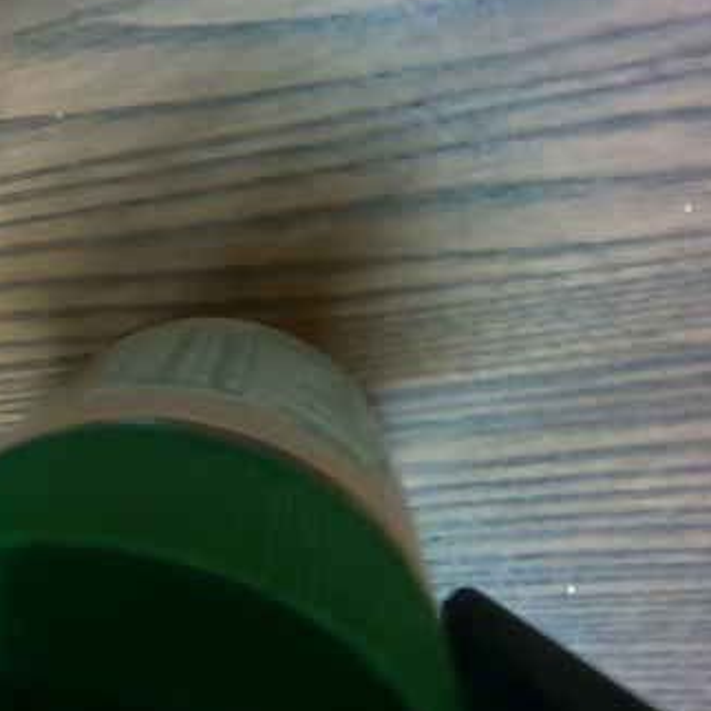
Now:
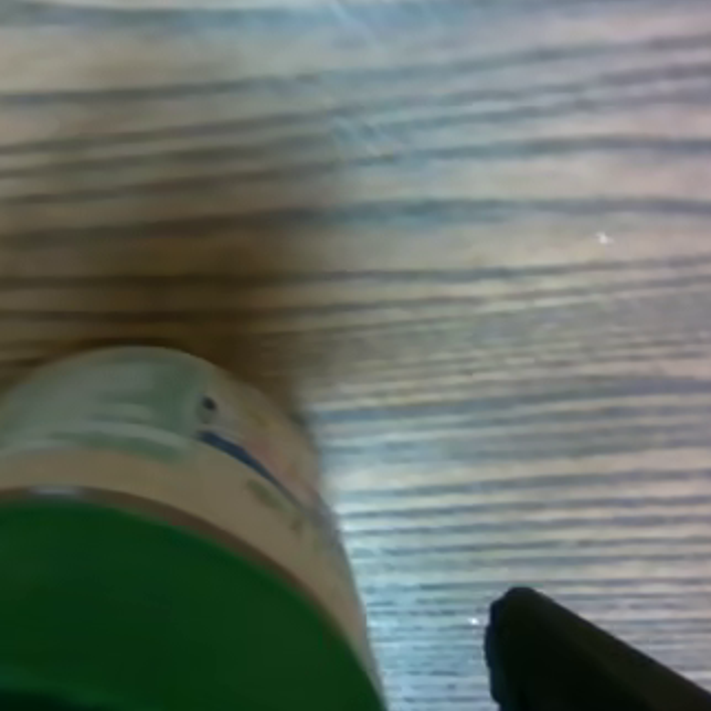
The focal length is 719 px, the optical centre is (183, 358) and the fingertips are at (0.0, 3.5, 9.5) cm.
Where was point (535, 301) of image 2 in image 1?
[618, 272]
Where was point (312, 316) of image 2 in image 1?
[396, 298]
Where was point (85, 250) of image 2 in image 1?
[180, 246]
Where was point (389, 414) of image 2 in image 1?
[475, 387]
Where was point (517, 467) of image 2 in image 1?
[607, 435]
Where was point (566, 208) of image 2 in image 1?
[645, 180]
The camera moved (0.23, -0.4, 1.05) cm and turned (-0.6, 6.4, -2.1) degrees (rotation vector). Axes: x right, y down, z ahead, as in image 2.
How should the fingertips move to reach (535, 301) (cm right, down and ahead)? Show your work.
Match in image 1: (618, 272)
Lens distortion: small
With the camera's turn undone = (618, 272) rotated by (0.6, -6.4, 2.1) degrees = (518, 283)
Shift in y = 283 - 301 = -18 px
Pixels from centre = 283 - 358 = -75 px
Depth = (focal length × move down - pixels from centre × move ahead) / shift = (719 × (-0.4) - (-75) × 1.05) / (-18) = (-287.6 - (-78.75)) / (-18) = -208.85 / (-18) = 11.6 cm
Right of the camera = (x - centre x) × depth / focal length = (535 - 183) × 11.6 / 719 = 5.7 cm
Down from the camera = (y - centre y) × depth / focal length = (301 - 358) × 11.6 / 719 = -0.9 cm
Offset = (right, down, depth) - fingertips = (5.7, -0.9, 11.6) - (0.0, 3.5, 9.5) = (5.7, -4.4, 2.1) cm
If I closed now, would that point be between the fingertips? no
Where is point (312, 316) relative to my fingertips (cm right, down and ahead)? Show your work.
Match in image 1: (396, 298)
Lens distortion: small
With the camera's turn undone = (396, 298) rotated by (0.6, -6.4, 2.1) degrees = (313, 298)
Shift in y = 298 - 316 = -18 px
Pixels from centre = 298 - 358 = -60 px
Depth = (focal length × move down - pixels from centre × move ahead) / shift = (719 × (-0.4) - (-60) × 1.05) / (-18) = (-287.6 - (-63)) / (-18) = -224.6 / (-18) = 12.5 cm
Right of the camera = (x - centre x) × depth / focal length = (312 - 183) × 12.5 / 719 = 2.2 cm
Down from the camera = (y - centre y) × depth / focal length = (316 - 358) × 12.5 / 719 = -0.7 cm
Offset = (right, down, depth) - fingertips = (2.2, -0.7, 12.5) - (0.0, 3.5, 9.5) = (2.2, -4.2, 3.0) cm
If I closed now, would that point be between the fingertips? no
